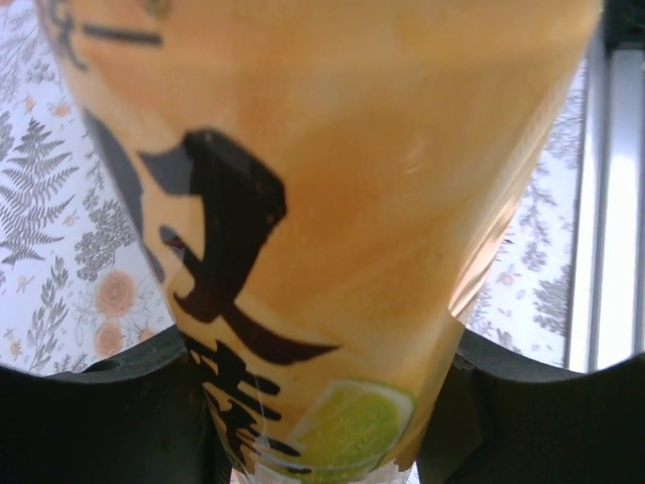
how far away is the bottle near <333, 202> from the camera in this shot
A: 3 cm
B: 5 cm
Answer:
B
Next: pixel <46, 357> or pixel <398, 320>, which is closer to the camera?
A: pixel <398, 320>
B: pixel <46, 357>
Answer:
A
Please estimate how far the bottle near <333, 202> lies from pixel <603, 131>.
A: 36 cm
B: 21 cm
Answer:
A
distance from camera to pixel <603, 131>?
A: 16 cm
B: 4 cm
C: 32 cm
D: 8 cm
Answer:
C
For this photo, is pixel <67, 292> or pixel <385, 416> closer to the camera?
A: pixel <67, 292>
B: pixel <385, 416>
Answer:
B
